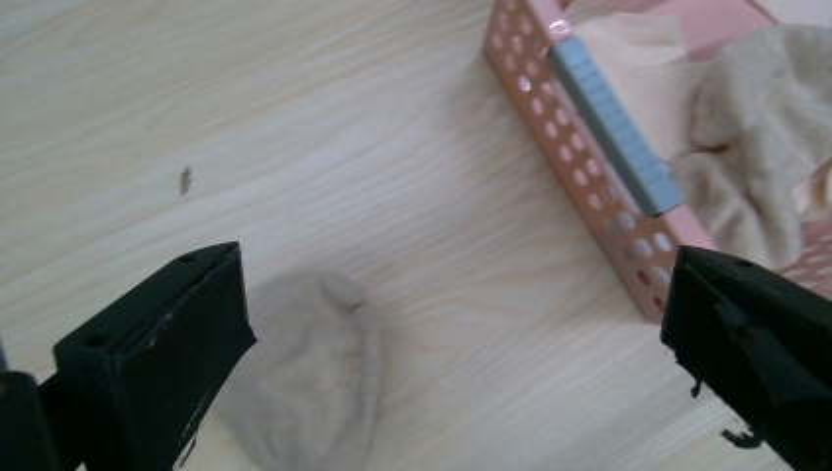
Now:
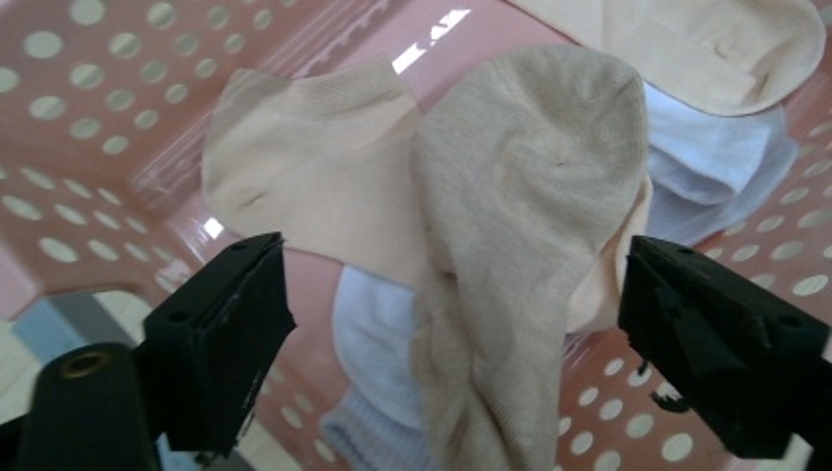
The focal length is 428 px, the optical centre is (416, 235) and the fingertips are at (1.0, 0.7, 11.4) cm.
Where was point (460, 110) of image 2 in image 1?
[750, 47]
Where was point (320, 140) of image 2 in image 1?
[620, 54]
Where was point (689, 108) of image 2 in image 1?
out of view
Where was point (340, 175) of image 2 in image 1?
[630, 80]
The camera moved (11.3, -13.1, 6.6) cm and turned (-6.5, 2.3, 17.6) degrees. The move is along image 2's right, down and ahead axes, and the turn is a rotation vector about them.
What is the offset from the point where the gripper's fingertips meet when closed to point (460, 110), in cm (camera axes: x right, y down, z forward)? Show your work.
Same point in image 1: (750, 47)
Lens distortion: small
Without the rotation = (750, 47) rotated by (6.5, -2.3, -17.6) degrees = (664, -104)
Disparity in y = -104 − 110 = -214 px
Pixels from centre = -104 − 235 = -339 px
Depth = (focal length × move down − pixels from centre × move ahead) ÷ disparity = (428 × (-13.1) − (-339) × 6.6) ÷ (-214) = (-5606.8 − (-2237.4)) ÷ (-214) = -3369.4 ÷ (-214) = 15.7 cm
Right of the camera = (x − centre x) × depth ÷ focal length = (460 − 416) × 15.7 ÷ 428 = 1.6 cm
Down from the camera = (y − centre y) × depth ÷ focal length = (110 − 235) × 15.7 ÷ 428 = -4.6 cm
Offset = (right, down, depth) − fingertips = (1.6, -4.6, 15.7) − (1.0, 0.7, 11.4) = (0.6, -5.3, 4.3) cm
Would closing now pinch that exact spot? no
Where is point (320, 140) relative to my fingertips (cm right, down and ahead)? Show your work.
Same point in image 1: (620, 54)
Lens distortion: small
Without the rotation = (620, 54) rotated by (6.5, -2.3, -17.6) degrees = (537, -57)
Disparity in x = 537 − 320 = 217 px
Pixels from centre = 537 − 416 = 121 px
Depth = (focal length × move right − pixels from centre × move ahead) ÷ disparity = (428 × 11.3 − 121 × 6.6) ÷ 217 = (4836.4 − 798.6) ÷ 217 = 4037.8 ÷ 217 = 18.6 cm
Right of the camera = (x − centre x) × depth ÷ focal length = (320 − 416) × 18.6 ÷ 428 = -4.2 cm
Down from the camera = (y − centre y) × depth ÷ focal length = (140 − 235) × 18.6 ÷ 428 = -4.1 cm
Offset = (right, down, depth) − fingertips = (-4.2, -4.1, 18.6) − (1.0, 0.7, 11.4) = (-5.2, -4.8, 7.2) cm
Would closing now pinch that exact spot? no
